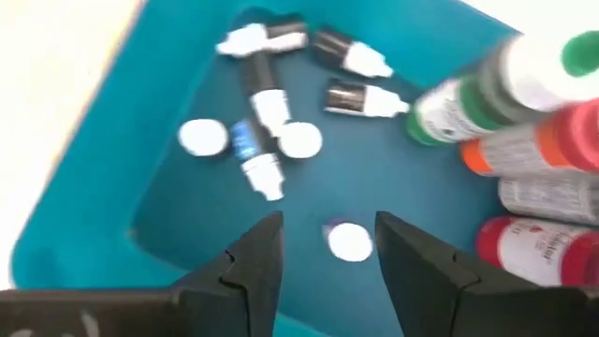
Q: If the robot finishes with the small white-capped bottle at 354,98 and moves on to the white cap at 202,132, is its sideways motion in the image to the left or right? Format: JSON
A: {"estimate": "left"}
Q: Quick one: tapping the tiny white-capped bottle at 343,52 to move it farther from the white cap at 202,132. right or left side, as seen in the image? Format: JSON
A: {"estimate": "left"}
